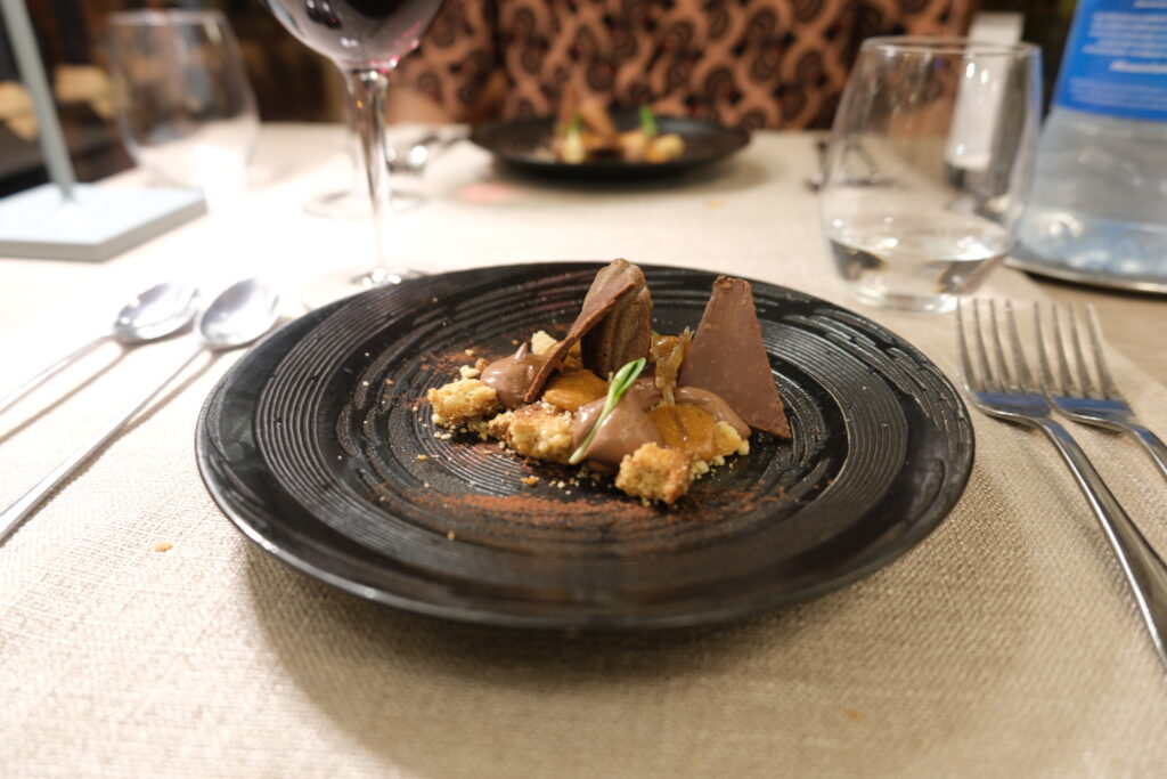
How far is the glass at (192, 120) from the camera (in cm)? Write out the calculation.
Opposite edges: (211, 10), (211, 205)
Physical size: about 13.3 cm
Apparent size = 205 - 10 = 195 px
Focal length: about 780 px
Depth = focal length * physical size / apparent size = 780 * 13.3 / 195 = 53.2 cm
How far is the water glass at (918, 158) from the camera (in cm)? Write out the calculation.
Opposite edges: (931, 37), (931, 313)
Physical size: about 12.5 cm
Apparent size = 313 - 37 = 276 px
Depth = focal length * physical size / apparent size = 780 * 12.5 / 276 = 35.3 cm
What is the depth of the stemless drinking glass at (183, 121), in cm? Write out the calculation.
Opposite edges: (210, 10), (212, 207)
Physical size: about 13.5 cm
Apparent size = sqrt((212 - 210)^2 + (207 - 10)^2) = 197 px
Depth = focal length * physical size / apparent size = 780 * 13.5 / 197 = 53.5 cm
